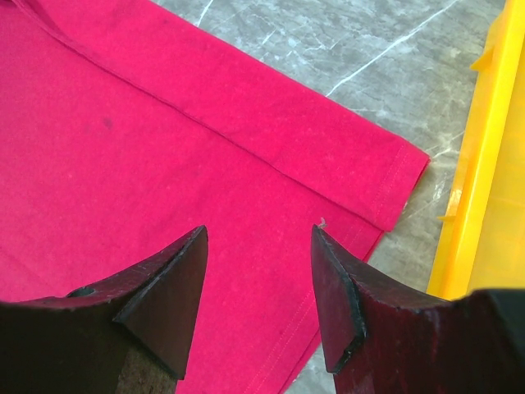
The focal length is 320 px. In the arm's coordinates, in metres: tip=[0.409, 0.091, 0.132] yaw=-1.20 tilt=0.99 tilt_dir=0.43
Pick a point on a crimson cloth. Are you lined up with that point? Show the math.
Crimson cloth: pixel (146, 131)
Where the gripper would land if it went straight down: (276, 234)
Gap right in the image ≈ -0.116 m
Gap up in the image ≈ 0.089 m
Image right, in the arm's axes = (cos(yaw), sin(yaw)) = (cos(-1.20), sin(-1.20)) = (0.362, -0.932)
Image up, in the arm's axes = (-sin(yaw), cos(yaw)) = (0.932, 0.362)
Move = gap right × image right + gap up × image up = -0.116 × (0.362, -0.932) + 0.089 × (0.932, 0.362) = (0.041, 0.140) m
Target = tip + move = (0.409, 0.091) + (0.041, 0.140) = (0.450, 0.231) m
Distance to move = √(0.041² + 0.140²) = 0.146 m
Lined up (within 0.02 m)? 0.146 ≥ 0.02, so no
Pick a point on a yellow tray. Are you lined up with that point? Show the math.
Yellow tray: pixel (490, 219)
Where the gripper would land if it went straight down: (276, 234)
Gap right in the image ≈ 0.170 m
Gap up in the image ≈ 0.011 m
Image right, in the arm's axes = (cos(yaw), sin(yaw)) = (cos(-1.20), sin(-1.20)) = (0.362, -0.932)
Image up, in the arm's axes = (-sin(yaw), cos(yaw)) = (0.932, 0.362)
Move = gap right × image right + gap up × image up = 0.170 × (0.362, -0.932) + 0.011 × (0.932, 0.362) = (0.072, -0.154) m
Target = tip + move = (0.409, 0.091) + (0.072, -0.154) = (0.481, -0.063) m
Distance to move = √(0.072² + (-0.154)²) = 0.170 m
Lined up (within 0.02 m)? 0.170 ≥ 0.02, so no
